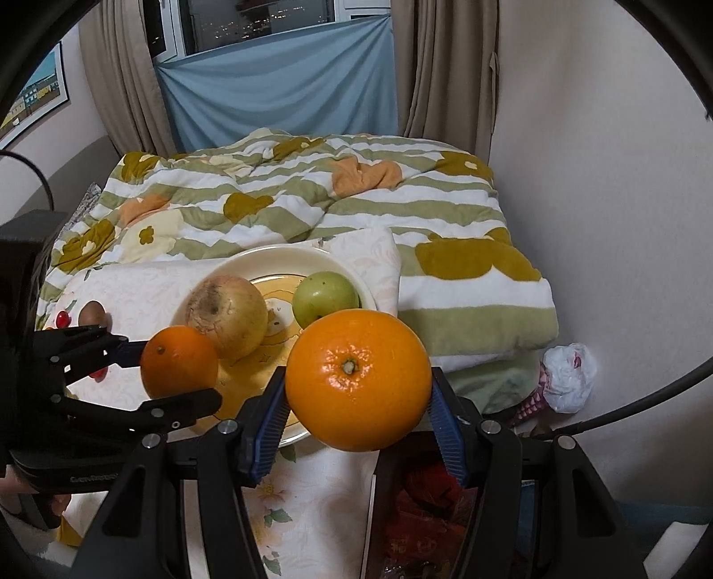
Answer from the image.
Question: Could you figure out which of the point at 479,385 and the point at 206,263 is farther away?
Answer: point at 479,385

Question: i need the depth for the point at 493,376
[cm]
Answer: 44.5

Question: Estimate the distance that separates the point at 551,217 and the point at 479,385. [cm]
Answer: 54.3

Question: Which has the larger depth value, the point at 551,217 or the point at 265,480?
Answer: point at 551,217

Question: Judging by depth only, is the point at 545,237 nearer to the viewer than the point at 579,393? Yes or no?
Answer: No.

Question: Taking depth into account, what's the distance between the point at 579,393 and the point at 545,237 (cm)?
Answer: 46.9

